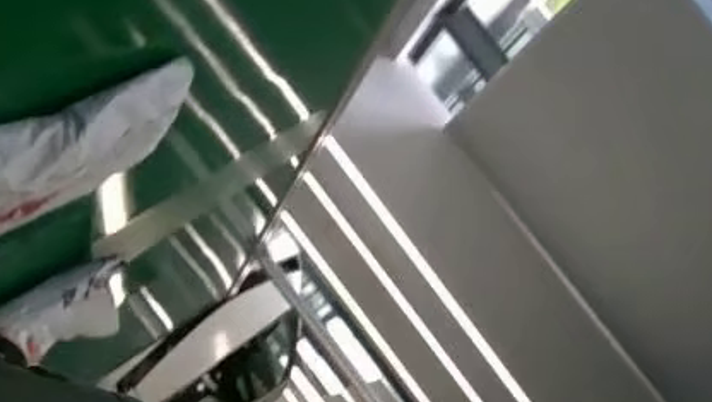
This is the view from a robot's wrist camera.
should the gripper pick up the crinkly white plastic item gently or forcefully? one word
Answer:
Gently
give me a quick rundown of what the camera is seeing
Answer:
The view is tilted, with a glossy green surface on the left holding crinkled white plastic items with some red markings. Bright strips of light reflect off the surface, and large plain grey panels fill the right side. A bit of a bright background shows at the top.
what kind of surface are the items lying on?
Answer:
A shiny green surface
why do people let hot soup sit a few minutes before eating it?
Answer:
So it cools down enough not to burn their mouth.
What's the depth to the point at x=581, y=384?
Answer:
approx. 2.84 m
Checking: how far is the point at x=673, y=129 from the grey wall panel at x=685, y=192?
Answer:
approx. 0.21 m
